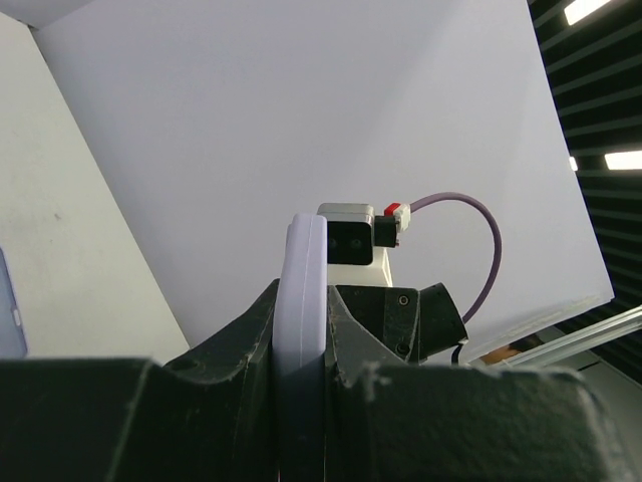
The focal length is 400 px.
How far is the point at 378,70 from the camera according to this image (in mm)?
810

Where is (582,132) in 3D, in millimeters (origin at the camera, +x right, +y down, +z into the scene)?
(1721, -741, 2547)

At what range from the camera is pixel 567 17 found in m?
2.270

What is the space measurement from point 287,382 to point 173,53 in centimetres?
87.0

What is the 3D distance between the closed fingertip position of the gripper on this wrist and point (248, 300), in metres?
0.753

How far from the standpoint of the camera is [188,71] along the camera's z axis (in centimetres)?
79.9

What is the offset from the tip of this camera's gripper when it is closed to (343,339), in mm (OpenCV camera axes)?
(11, 4, -59)

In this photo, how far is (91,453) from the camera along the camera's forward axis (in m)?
0.030

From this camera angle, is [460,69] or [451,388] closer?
[451,388]

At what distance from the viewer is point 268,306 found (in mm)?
113

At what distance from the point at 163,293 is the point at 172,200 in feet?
0.674

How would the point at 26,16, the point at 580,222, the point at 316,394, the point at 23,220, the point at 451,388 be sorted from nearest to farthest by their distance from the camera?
the point at 451,388 → the point at 316,394 → the point at 23,220 → the point at 26,16 → the point at 580,222

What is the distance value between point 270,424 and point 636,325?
95.9cm

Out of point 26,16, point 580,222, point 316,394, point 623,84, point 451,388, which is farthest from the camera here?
point 623,84

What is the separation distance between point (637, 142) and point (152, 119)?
259.2cm

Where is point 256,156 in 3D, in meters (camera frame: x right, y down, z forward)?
(-0.131, -0.188, 0.829)

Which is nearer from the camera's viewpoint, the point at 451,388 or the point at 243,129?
the point at 451,388

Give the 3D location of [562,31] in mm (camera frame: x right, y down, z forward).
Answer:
(1460, -1282, 2337)

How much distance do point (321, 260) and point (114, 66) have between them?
88.0cm

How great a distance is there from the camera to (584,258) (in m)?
0.889

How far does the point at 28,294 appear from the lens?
49.8 cm

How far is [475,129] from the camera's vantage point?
83.6 cm

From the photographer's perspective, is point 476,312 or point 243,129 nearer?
point 243,129

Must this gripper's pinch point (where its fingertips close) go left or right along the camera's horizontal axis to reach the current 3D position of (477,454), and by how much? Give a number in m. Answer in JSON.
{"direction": "right", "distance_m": 0.017}

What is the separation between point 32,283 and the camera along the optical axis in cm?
50.9

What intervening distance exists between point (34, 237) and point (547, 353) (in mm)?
932

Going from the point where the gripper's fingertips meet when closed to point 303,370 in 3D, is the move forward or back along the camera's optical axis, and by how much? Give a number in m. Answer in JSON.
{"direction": "back", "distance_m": 0.061}
